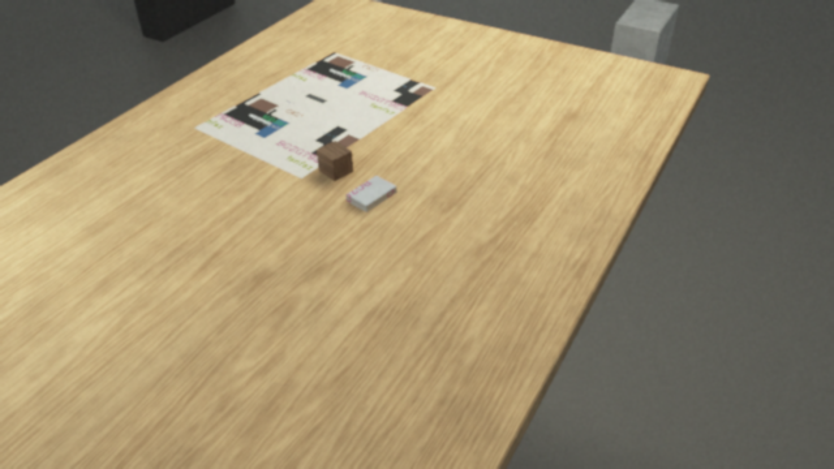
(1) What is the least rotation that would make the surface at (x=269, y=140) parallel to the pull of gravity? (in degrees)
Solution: approx. 90°
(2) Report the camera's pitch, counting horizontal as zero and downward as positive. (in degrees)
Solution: approx. 40°
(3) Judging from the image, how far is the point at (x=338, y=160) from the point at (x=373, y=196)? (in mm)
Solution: approx. 72 millimeters
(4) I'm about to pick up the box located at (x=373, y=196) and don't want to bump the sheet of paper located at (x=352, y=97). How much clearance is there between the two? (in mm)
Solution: approx. 79 millimeters
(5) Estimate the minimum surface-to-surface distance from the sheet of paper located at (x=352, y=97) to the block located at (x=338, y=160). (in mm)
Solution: approx. 5 millimeters
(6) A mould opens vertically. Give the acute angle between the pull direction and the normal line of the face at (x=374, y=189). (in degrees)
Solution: approx. 1°
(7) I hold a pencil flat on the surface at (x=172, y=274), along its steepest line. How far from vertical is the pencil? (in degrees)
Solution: approx. 90°
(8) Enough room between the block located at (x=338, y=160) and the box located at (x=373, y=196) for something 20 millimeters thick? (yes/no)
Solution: yes
